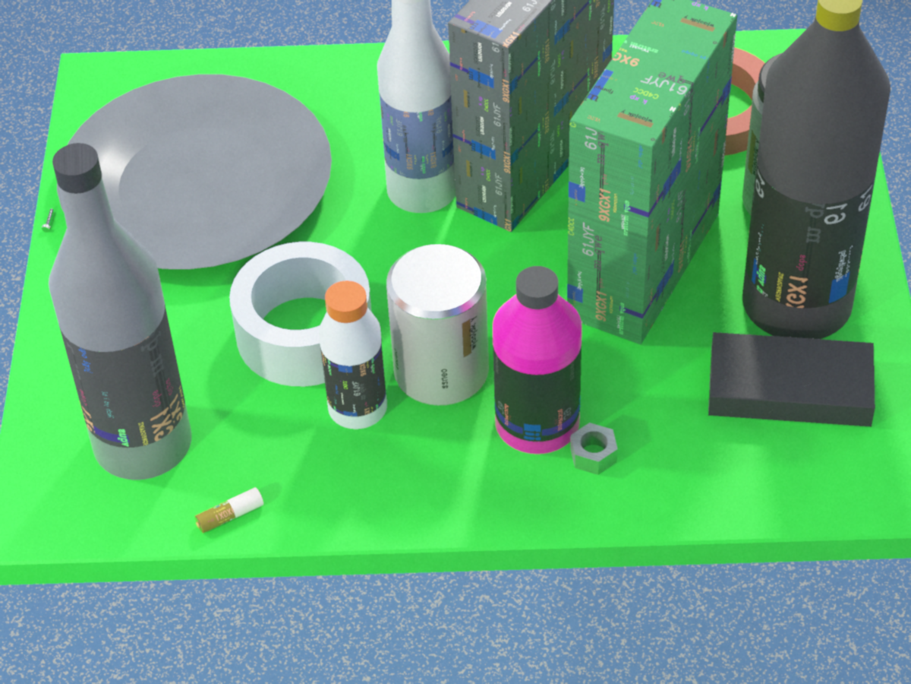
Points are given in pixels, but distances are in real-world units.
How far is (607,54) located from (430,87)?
184 millimetres

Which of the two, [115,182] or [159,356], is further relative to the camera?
[115,182]

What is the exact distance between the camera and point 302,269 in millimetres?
1652

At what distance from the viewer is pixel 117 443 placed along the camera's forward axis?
153.2 centimetres

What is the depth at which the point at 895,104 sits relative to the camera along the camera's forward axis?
302.3cm

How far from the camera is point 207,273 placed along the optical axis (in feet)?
5.572

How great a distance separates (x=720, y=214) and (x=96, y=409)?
21.60 inches

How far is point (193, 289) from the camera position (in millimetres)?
1688

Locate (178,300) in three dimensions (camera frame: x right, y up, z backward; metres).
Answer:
(-0.224, 0.033, -1.680)

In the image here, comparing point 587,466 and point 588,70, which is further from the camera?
point 588,70

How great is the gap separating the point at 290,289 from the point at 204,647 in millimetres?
907

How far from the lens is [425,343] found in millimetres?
1542

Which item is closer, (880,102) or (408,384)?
(880,102)

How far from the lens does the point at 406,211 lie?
1.737 meters

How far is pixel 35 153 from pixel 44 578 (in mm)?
1574

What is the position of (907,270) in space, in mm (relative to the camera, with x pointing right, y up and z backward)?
(612, 97, -2814)

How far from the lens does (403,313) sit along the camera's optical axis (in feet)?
5.014
